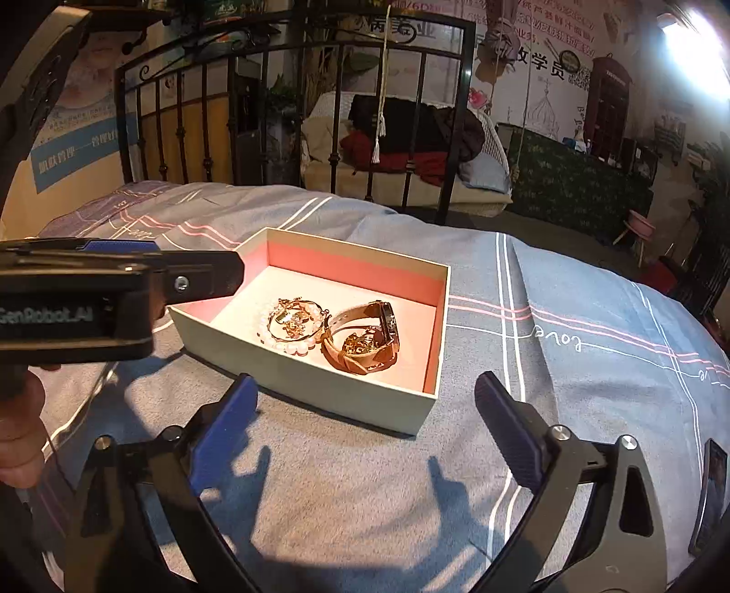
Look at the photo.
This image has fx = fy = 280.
Operator: Check the photo: how much farther is the surface at (566, 101) than the surface at (373, 244) in millimeters? No need to be exact. Write numbers in words.
Robot: One thousand two hundred seventy-one millimetres.
Operator: Estimate depth: the surface at (181, 278). Answer in millimeters. No need to be exact. Write numbers in words.
Robot: Eighty millimetres.
Operator: Give the range difference of the surface at (588, 162) relative to the surface at (513, 319). Answer in millimeters. No need to be exact. Write numbers in words.
Robot: One thousand three hundred sixty-seven millimetres.
Operator: Which is more close to camera, the surface at (429, 320) or the surface at (437, 430)?
Robot: The surface at (437, 430).
Operator: How far is the surface at (513, 319) to the surface at (566, 101) in millimeters? No need to be exact. Write numbers in words.
Robot: Two thousand eight hundred ninety-two millimetres.
Operator: Length of the straight line joining the surface at (429, 320) and the surface at (588, 162) in millimeters? No need to be exact. Write numbers in words.
Robot: Two thousand six hundred three millimetres.
